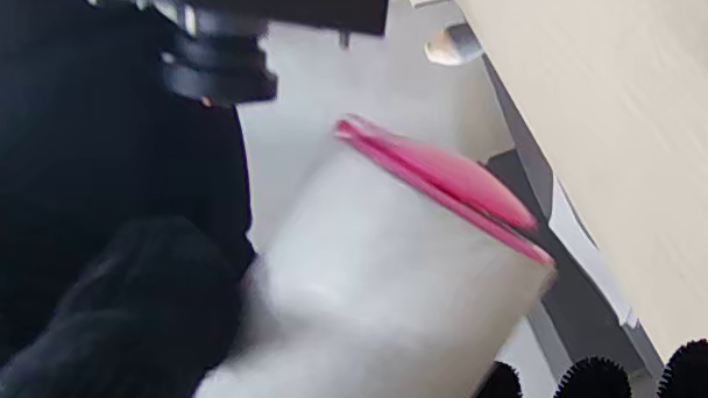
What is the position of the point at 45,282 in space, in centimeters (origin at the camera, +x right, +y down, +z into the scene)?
(-5.7, 1.7, 13.3)

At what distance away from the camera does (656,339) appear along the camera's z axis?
445mm

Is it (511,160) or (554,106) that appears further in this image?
(511,160)

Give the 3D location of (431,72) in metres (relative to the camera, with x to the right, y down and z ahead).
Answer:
(0.105, -0.162, 0.860)

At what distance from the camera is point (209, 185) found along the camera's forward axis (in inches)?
6.47

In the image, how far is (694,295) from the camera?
1.158ft

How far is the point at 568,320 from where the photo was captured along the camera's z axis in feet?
1.987

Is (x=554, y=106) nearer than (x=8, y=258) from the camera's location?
No

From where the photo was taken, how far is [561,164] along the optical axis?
1.892ft

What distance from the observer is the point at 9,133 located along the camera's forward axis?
135mm

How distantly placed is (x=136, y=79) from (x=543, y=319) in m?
0.541

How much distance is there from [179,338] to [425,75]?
810 mm

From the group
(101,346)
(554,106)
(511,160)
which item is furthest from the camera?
(511,160)

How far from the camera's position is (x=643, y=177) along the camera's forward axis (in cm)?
38.2

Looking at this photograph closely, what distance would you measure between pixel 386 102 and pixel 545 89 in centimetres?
32.2

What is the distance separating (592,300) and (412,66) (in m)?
0.403

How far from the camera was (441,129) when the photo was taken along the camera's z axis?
82.9cm

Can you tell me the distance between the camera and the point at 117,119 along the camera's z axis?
0.144 meters

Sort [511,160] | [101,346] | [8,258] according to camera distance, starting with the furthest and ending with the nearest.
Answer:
1. [511,160]
2. [8,258]
3. [101,346]

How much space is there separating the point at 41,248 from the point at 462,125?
729 mm

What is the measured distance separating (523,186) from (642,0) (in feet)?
1.506

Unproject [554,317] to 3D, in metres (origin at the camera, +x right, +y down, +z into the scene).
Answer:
(0.202, 0.118, 0.613)

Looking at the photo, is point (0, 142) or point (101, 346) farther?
point (0, 142)
